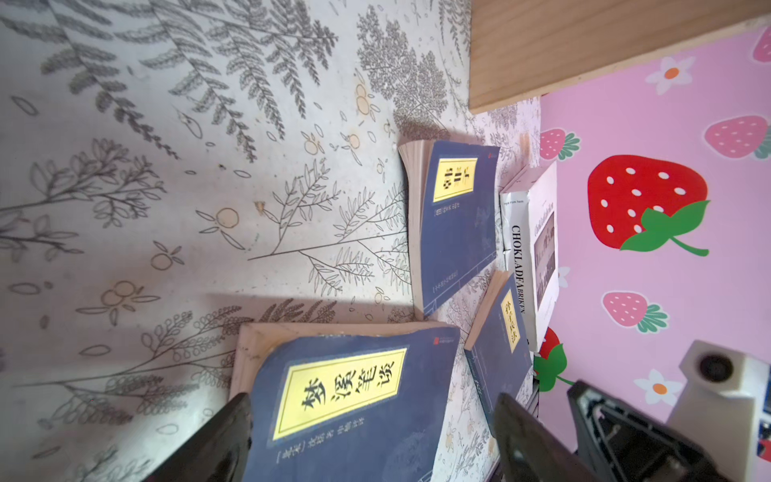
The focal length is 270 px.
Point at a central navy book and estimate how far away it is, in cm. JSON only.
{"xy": [451, 169], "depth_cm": 22.1}
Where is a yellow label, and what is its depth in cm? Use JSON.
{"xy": [330, 387], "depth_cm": 13.5}
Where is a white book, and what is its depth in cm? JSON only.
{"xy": [528, 196], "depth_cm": 35.8}
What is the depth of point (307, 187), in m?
0.142
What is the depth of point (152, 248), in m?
0.095
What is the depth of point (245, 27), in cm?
11.6
